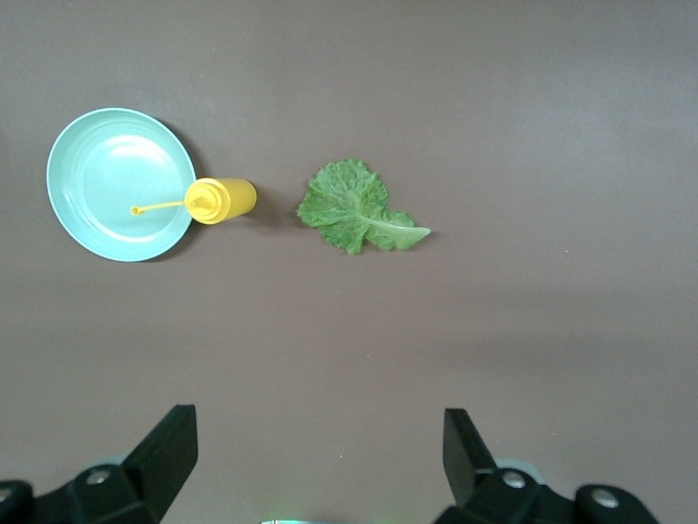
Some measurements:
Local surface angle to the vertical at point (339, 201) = 80°
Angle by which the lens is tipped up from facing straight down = 11°
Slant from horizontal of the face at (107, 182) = 2°
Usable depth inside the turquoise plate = 1.8 cm
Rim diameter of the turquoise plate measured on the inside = 18.5 cm
